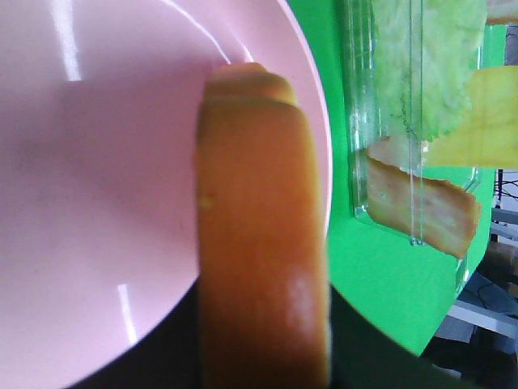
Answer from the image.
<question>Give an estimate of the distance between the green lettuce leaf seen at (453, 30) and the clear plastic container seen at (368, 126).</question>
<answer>0.085 meters.</answer>
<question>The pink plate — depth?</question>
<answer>0.134 meters.</answer>
